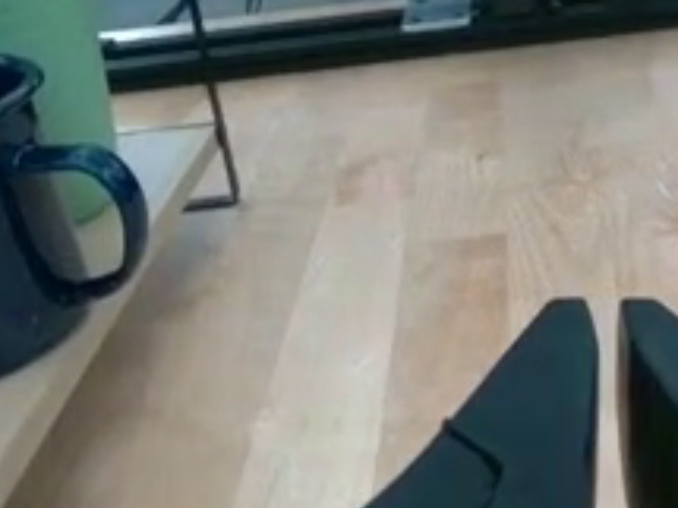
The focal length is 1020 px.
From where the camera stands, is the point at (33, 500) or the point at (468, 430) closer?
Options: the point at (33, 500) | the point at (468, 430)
the point at (468, 430)
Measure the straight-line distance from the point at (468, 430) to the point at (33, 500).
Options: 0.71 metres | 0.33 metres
0.33 metres
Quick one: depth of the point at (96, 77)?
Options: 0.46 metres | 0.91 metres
0.46 metres
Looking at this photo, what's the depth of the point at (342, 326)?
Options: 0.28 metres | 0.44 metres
0.44 metres
